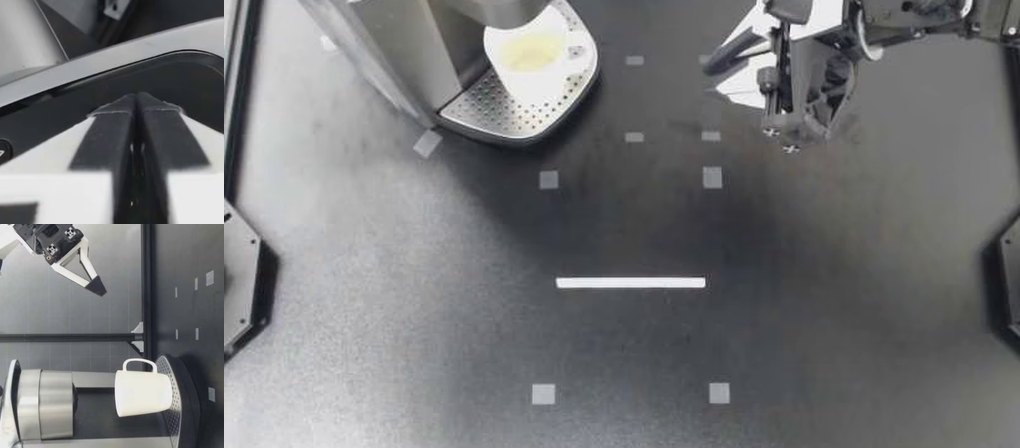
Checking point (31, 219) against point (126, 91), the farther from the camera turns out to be point (126, 91).
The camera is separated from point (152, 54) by 17 centimetres.
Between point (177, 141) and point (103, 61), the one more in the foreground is point (177, 141).
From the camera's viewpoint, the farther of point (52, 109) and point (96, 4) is point (96, 4).
